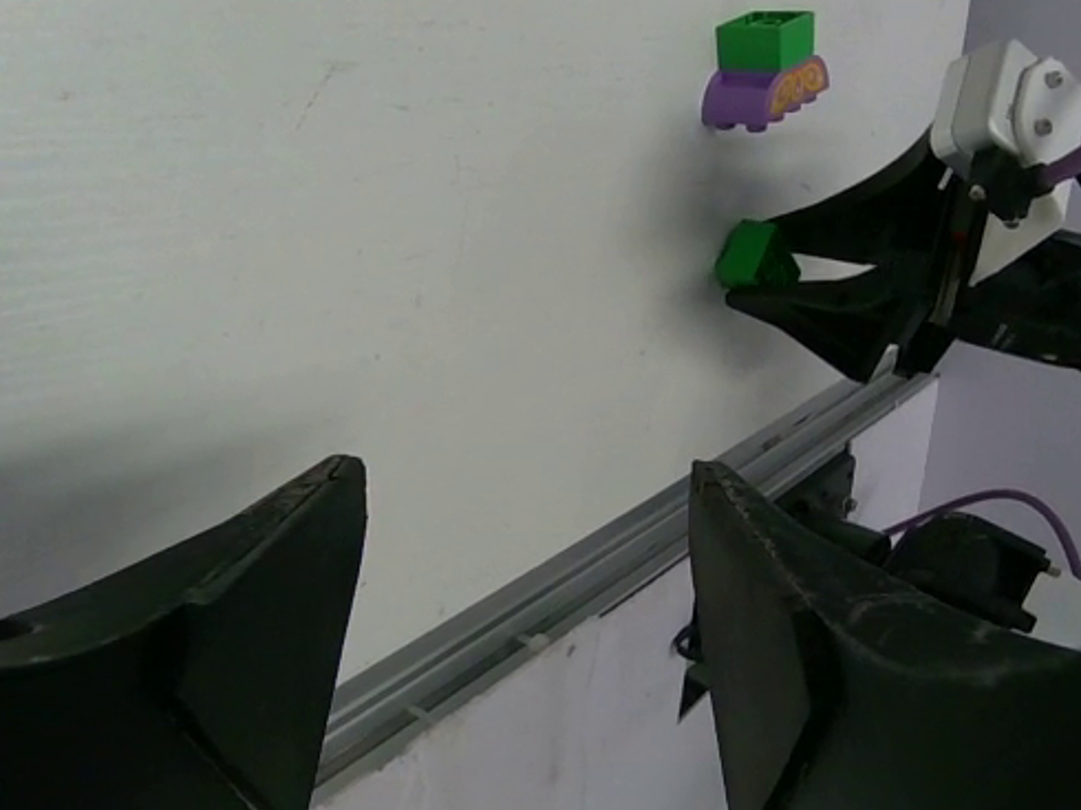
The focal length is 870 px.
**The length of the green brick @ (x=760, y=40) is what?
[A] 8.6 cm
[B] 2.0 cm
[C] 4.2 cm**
C

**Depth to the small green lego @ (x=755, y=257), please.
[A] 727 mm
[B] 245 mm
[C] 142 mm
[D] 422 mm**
D

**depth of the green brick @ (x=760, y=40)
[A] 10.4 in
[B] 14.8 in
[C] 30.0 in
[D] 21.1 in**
B

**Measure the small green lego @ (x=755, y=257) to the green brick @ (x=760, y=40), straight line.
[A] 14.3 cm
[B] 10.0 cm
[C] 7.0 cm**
B

